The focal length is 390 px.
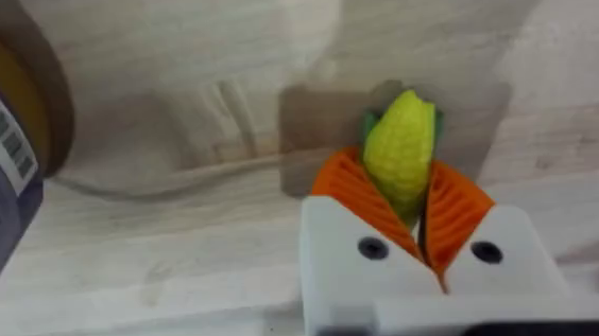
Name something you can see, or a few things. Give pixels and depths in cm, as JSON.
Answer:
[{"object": "vegetable", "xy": [401, 154], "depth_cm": 18.1}]

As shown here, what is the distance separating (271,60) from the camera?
6.69 inches

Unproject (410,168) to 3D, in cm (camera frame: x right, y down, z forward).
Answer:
(5.1, 0.0, 18.0)

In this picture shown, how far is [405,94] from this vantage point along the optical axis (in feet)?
0.61

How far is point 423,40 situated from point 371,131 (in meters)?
0.05

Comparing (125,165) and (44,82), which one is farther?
(125,165)

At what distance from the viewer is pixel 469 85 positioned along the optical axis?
0.594 ft

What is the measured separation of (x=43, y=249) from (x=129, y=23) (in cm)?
15.0

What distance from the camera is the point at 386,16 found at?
0.532 ft

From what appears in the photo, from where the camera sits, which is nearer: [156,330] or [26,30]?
[26,30]

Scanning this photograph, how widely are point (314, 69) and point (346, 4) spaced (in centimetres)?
3.0

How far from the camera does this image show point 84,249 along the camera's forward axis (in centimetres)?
22.7

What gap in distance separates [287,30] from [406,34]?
51 mm

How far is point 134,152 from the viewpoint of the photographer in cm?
19.2

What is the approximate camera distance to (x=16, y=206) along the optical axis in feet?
0.47

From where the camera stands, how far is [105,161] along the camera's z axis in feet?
0.64

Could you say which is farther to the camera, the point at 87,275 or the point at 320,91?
the point at 87,275

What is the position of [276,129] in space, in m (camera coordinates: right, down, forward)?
(-0.011, -0.019, 0.189)
